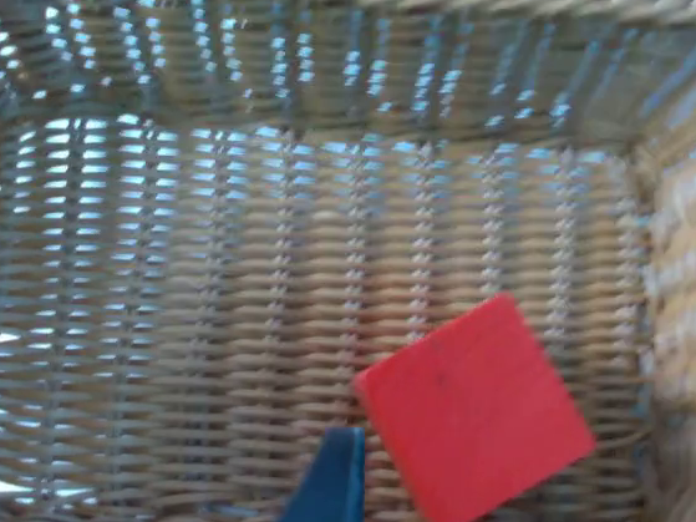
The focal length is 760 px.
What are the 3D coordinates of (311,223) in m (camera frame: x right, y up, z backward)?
(-0.013, 0.013, -0.267)

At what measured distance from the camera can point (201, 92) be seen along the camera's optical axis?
264mm

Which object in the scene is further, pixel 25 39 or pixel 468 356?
pixel 25 39

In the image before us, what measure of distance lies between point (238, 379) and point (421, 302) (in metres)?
0.068

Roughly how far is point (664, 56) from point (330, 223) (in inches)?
4.73

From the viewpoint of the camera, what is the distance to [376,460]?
0.817 ft

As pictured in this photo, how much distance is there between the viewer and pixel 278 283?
26.2 cm

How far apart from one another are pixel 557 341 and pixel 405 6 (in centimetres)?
12.2

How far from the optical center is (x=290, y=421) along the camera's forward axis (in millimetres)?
254

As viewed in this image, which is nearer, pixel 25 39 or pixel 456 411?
pixel 456 411

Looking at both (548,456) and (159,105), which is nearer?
(548,456)

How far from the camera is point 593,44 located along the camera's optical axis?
0.780 feet

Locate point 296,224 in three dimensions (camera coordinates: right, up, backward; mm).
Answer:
(-18, 13, -267)

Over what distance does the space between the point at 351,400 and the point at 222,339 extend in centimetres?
4.9

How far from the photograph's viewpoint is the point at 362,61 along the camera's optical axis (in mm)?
249

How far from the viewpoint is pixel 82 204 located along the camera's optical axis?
270mm

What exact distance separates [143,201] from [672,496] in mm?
203

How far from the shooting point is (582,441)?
0.651ft

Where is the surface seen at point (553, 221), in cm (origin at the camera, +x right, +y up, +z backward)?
(7.4, 1.4, -27.3)

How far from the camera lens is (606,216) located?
0.900 ft

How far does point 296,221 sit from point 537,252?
8.6 centimetres
